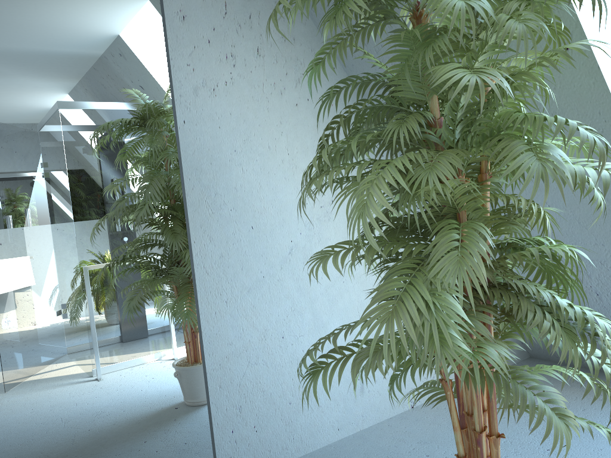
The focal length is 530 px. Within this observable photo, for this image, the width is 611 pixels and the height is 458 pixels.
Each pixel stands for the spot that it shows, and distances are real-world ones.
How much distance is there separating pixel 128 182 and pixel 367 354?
3.97ft

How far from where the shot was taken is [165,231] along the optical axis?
2115 mm

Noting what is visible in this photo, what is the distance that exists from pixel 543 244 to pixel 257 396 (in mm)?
1404

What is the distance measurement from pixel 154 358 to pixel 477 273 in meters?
1.39

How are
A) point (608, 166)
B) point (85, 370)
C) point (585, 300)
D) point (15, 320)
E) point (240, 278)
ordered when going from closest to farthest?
point (608, 166)
point (15, 320)
point (85, 370)
point (240, 278)
point (585, 300)

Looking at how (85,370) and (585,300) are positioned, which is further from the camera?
(585,300)

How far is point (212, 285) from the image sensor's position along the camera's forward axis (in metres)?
2.21

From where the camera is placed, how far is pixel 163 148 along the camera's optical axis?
212cm

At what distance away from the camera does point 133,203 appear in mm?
2044

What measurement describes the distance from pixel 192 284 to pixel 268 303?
365 mm

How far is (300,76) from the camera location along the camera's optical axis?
8.13ft

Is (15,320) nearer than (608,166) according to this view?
No

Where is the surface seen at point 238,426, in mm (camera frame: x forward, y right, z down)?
(2266, -285, 847)

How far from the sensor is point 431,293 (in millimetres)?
1202

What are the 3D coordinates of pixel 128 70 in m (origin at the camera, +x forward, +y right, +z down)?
(2.04, -0.68, -0.61)

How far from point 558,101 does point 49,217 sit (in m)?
1.94

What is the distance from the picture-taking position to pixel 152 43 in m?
2.10

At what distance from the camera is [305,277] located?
2.47 metres

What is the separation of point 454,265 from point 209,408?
4.62 ft

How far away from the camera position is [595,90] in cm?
191

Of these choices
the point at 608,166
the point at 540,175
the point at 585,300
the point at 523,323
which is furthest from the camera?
the point at 585,300

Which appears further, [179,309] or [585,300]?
[585,300]

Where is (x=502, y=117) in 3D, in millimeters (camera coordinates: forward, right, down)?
(1235, 460, -260)
